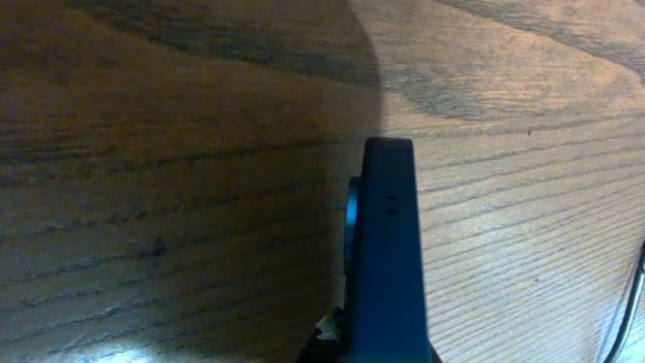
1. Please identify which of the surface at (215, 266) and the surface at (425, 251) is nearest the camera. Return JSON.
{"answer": "surface at (215, 266)"}
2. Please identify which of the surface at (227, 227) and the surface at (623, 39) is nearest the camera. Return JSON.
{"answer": "surface at (227, 227)"}
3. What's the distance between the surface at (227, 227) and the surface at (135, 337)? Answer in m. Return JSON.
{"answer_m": 0.024}
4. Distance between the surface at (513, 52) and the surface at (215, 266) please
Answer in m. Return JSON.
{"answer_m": 0.073}
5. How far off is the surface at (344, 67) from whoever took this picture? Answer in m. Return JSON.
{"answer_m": 0.074}
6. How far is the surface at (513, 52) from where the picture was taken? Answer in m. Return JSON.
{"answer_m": 0.092}
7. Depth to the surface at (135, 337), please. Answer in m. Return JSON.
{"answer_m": 0.079}
